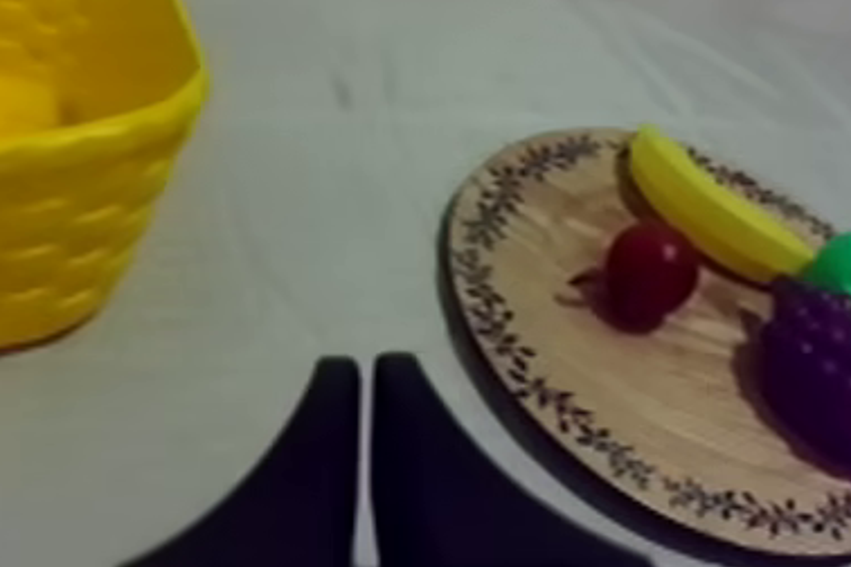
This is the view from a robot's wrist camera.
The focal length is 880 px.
Toward the round wooden board at (640, 401), the small red fruit at (651, 275) must move in the image in this vertical direction: down.
The vertical direction in the picture that takes the banana to the round wooden board at (640, 401) is down.
